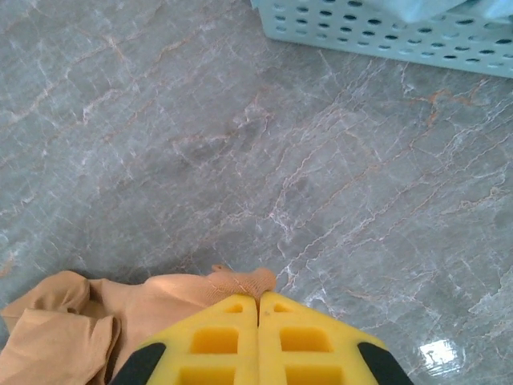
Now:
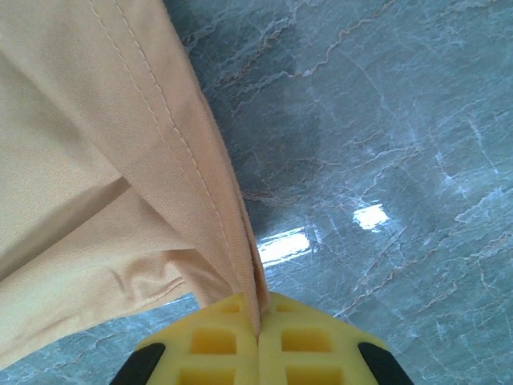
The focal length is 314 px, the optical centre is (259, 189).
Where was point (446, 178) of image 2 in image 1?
[457, 287]
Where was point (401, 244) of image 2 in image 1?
[440, 325]
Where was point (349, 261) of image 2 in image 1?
[412, 335]
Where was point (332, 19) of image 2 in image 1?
[389, 218]
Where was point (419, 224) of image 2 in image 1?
[448, 313]
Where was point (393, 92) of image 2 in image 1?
[421, 246]
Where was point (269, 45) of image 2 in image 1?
[364, 228]
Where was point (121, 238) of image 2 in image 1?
hidden
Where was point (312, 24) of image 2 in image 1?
[381, 220]
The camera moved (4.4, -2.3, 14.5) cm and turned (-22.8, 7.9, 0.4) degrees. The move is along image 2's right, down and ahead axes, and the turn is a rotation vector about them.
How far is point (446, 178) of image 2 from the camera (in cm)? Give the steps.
Match in image 1: (457, 287)
Lens distortion: small
With the camera's turn undone = (457, 287) rotated by (22.8, -7.9, -0.4) degrees = (395, 155)
Parallax in x = 395 - 446 = -51 px
Pixels from centre = 395 - 259 = 136 px
Depth = (focal length * move right - pixels from centre * move ahead) / parallax = (314 * 4.4 - 136 * 14.5) / (-51) = (1381.6 - 1972) / (-51) = -590.4 / (-51) = 11.6 cm
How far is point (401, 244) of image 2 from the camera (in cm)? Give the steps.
Match in image 1: (440, 325)
Lens distortion: small
With the camera's turn undone = (440, 325) rotated by (22.8, -7.9, -0.4) degrees = (375, 187)
Parallax in y = 187 - 244 = -57 px
Pixels from centre = 187 - 189 = -2 px
Depth = (focal length * move down - pixels from centre * move ahead) / parallax = (314 * (-2.3) - (-2) * 14.5) / (-57) = (-722.2 - (-29)) / (-57) = -693.2 / (-57) = 12.2 cm
